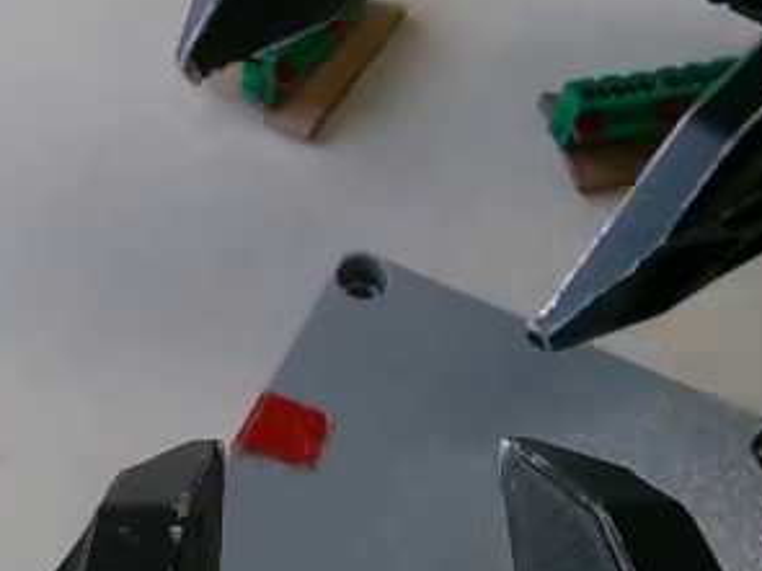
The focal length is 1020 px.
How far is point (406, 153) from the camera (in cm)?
23.8
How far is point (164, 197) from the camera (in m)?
0.228
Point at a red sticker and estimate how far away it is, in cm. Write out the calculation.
Pixel: (282, 432)
Edges: (247, 418), (325, 444)
Span in pixels = sqrt((325 - 247)^2 + (444 - 418)^2) = 82 px
Real span ≈ 1.1 cm
Depth = focal length * real span / span in pixels = 1020 * 1.1 / 82 = 13.7 cm
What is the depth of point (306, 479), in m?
0.135
